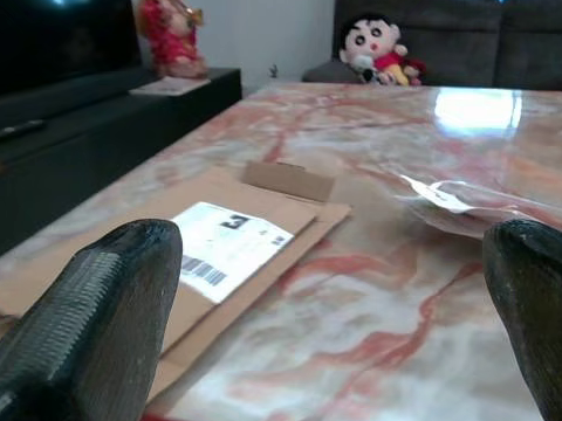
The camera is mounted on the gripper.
What's the camera depth reading for the point at (512,295)? Give it in cm. Leave out the unit. 8.6
Quick one: depth of the point at (436,416)? Give it in cm. Leave out the unit. 23.5
If you measured from the camera, would the point at (331,374) or the point at (136,379) be closer? point at (136,379)
Find the real distance, not the image one, between the point at (436,416) and the point at (248,292). Give it in cm. Leave out the unit. 13.9
